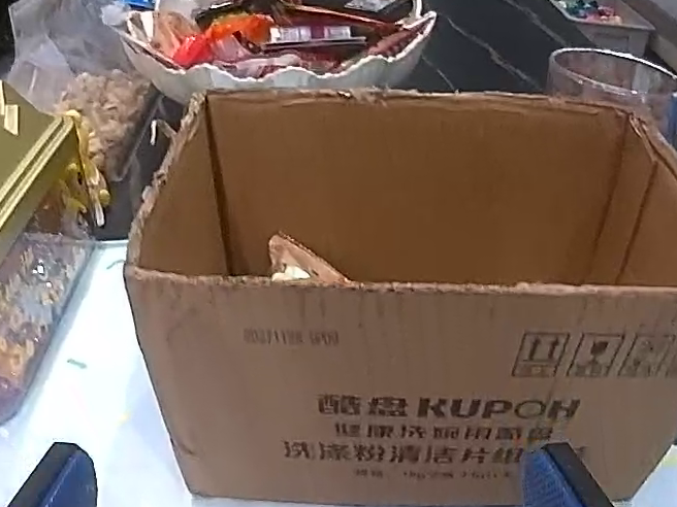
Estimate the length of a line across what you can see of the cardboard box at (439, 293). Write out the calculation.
Actual size ≈ 20.5 cm
Endpoints: (435, 505), (443, 93)
Size in pixels = √((443 - 435)² + (505 - 93)²) = 412 px
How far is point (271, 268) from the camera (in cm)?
36.3
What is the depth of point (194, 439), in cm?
26.8
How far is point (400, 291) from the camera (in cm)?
19.9
